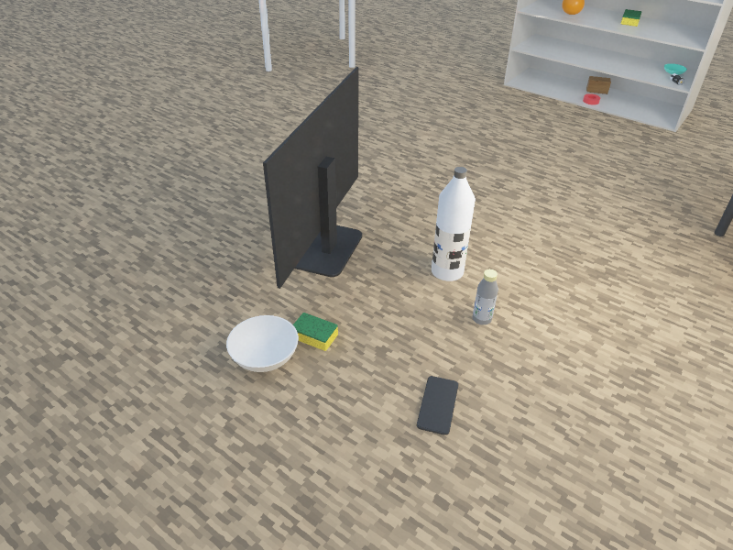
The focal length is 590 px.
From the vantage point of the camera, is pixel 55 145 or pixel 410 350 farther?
pixel 55 145

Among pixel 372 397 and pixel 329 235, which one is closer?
pixel 372 397

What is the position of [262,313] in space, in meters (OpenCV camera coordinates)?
(-0.258, 0.097, 1.461)

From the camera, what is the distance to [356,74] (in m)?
1.590

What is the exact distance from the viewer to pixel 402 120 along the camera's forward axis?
229.2 centimetres

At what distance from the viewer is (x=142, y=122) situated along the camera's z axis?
7.392 ft

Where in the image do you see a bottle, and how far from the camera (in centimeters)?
[453, 227], 145.4 centimeters

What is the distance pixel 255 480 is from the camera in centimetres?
111.6

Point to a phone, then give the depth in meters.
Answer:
(438, 405), 1.244 meters

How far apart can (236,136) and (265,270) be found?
80.1 cm

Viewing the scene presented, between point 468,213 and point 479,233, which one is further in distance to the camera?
point 479,233

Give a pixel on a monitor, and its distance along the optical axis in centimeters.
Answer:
(314, 187), 148.0 centimeters

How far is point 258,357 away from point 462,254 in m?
0.576

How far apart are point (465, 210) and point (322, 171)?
14.50 inches

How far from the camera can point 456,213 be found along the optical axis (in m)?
1.425

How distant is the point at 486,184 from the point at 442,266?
1.710 feet

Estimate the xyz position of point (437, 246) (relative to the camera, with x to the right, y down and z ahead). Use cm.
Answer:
(18.3, -7.4, 151.8)

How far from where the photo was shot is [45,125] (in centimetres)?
222.6

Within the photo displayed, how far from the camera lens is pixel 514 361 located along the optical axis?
4.435ft

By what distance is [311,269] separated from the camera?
1581 mm

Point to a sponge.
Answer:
(315, 331)
